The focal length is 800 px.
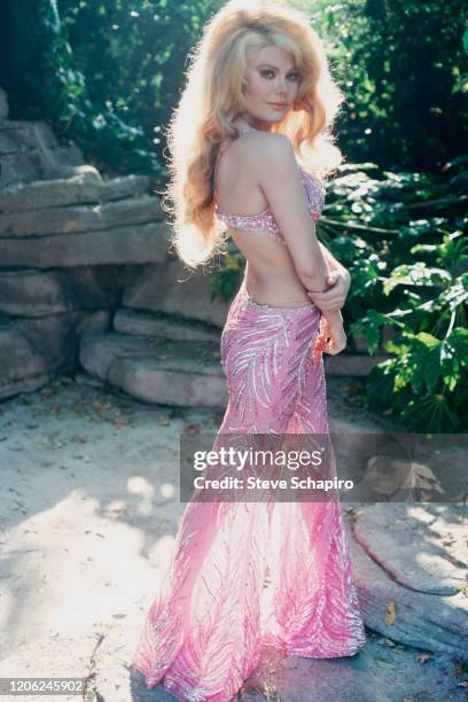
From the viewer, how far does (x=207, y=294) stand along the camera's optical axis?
18.9ft

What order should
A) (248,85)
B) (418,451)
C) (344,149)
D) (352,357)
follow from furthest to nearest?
(344,149) → (352,357) → (418,451) → (248,85)

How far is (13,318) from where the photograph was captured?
18.6 ft

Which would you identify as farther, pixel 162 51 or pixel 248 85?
pixel 162 51

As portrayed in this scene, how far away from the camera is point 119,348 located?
5684 mm

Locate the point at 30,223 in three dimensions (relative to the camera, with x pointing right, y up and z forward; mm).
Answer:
(-1420, 892, 5582)

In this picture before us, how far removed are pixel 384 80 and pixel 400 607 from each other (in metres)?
4.50

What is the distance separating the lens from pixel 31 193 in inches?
218

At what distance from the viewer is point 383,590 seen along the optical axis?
312cm

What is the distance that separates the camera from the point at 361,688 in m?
2.65

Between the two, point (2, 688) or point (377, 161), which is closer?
point (2, 688)

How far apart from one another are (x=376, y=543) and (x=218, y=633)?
107 cm

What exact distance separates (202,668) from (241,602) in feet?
0.81

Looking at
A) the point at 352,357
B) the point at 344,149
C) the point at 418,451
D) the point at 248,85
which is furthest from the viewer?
the point at 344,149

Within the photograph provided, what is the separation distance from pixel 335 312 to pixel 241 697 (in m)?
1.29

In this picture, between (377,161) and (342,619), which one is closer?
(342,619)

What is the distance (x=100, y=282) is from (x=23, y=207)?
81cm

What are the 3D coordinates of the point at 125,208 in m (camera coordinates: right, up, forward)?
(-0.76, 1.01, 5.64)

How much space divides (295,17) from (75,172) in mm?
3678

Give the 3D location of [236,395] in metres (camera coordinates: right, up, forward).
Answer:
(0.01, -0.14, 2.59)

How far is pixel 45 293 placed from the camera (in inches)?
224

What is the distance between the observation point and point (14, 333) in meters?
5.48

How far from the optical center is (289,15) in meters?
2.40
